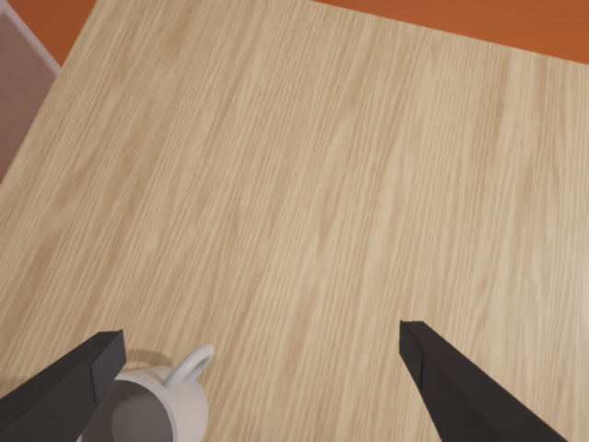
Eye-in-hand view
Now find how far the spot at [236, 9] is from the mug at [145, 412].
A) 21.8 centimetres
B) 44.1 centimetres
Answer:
B
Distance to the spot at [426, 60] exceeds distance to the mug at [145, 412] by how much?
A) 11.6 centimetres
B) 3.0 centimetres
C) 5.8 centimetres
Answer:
A
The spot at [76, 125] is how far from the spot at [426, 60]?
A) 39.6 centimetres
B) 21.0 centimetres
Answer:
A
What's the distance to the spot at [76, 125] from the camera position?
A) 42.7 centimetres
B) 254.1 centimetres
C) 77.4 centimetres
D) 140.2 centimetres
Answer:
A
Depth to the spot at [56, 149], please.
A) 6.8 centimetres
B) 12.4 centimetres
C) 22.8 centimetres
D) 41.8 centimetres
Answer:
D
